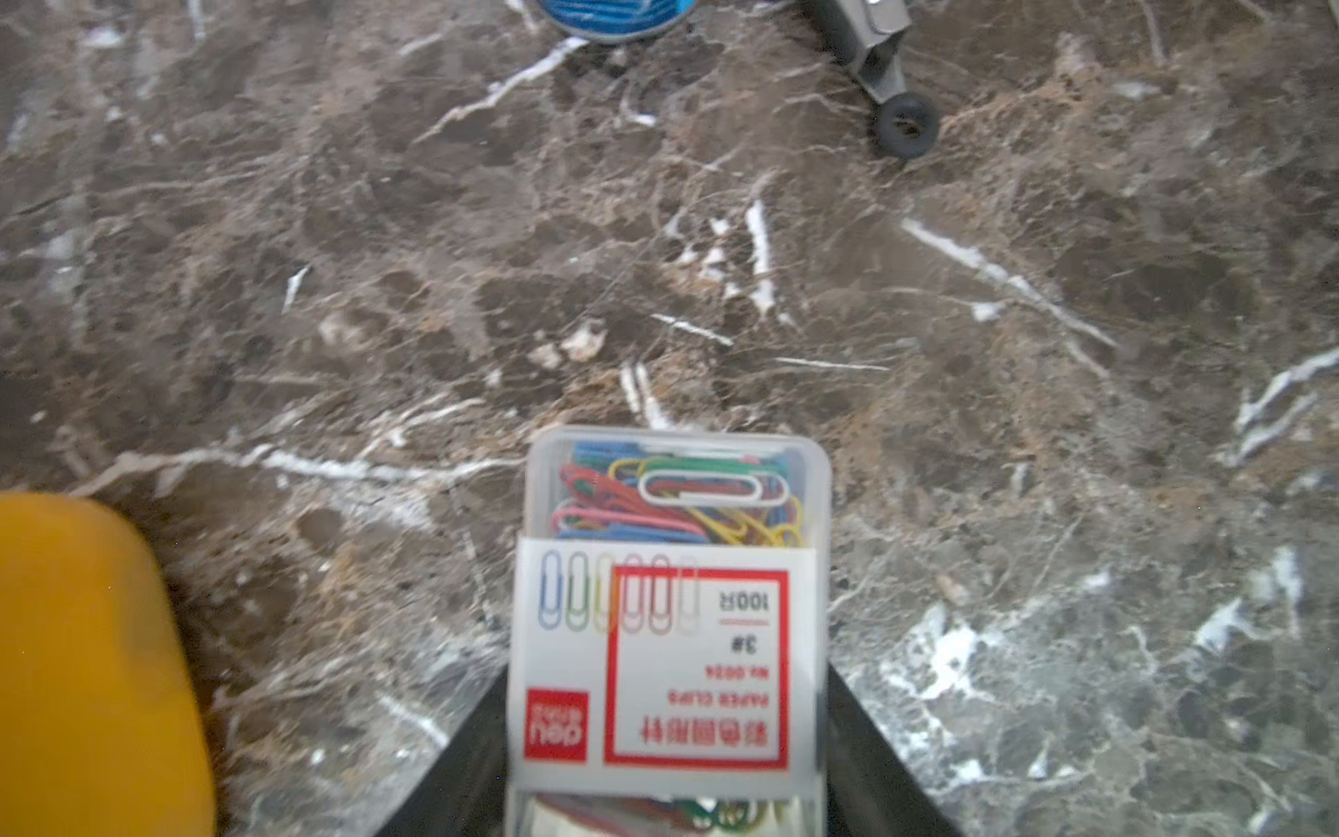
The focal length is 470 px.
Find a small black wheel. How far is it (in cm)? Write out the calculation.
Pixel: (909, 114)
Endpoints: (874, 120), (939, 130)
Size in pixels = √((939 − 874)² + (130 − 120)²) = 66 px
Physical size ≈ 2.3 cm
Distance = focal length × physical size ÷ size in pixels = 470 × 2.3 ÷ 66 = 16.4 cm
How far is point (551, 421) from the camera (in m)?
0.168
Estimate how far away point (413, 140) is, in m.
0.179
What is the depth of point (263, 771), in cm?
15.8
